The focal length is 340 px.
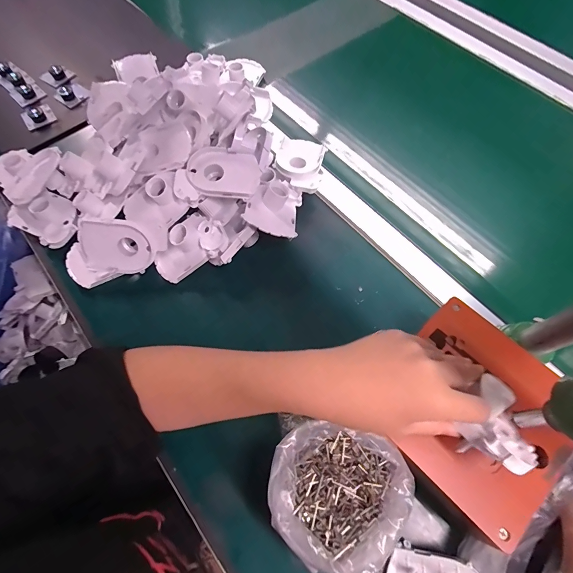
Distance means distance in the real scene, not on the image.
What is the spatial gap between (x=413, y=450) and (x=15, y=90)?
767 mm

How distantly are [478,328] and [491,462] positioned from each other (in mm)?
119

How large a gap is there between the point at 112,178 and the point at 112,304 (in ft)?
0.535

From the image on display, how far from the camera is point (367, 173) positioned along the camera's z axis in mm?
504

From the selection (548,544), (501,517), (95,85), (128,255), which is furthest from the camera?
(95,85)

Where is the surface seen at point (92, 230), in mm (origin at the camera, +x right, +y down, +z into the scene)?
(-226, -66, 395)

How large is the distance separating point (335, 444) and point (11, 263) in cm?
72.0

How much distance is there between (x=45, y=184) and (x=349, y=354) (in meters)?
0.465

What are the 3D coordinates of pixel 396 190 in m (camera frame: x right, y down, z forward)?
(0.161, -0.141, 0.496)

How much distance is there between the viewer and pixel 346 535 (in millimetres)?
254

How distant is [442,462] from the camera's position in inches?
11.04

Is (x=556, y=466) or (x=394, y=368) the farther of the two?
(x=556, y=466)

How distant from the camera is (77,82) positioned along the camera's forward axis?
1.889ft

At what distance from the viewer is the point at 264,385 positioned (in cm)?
26.8

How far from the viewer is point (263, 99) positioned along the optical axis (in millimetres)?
498

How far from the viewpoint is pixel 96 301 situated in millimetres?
421

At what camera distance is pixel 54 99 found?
22.33 inches

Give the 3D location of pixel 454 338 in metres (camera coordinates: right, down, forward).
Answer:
(0.161, 0.049, 0.324)

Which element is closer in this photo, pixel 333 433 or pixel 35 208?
pixel 333 433

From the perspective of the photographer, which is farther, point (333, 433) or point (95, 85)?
point (95, 85)

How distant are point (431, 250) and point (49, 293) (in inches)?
28.10

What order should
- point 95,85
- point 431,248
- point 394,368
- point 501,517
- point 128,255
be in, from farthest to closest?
point 95,85
point 431,248
point 128,255
point 501,517
point 394,368

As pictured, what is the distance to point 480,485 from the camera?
274 mm
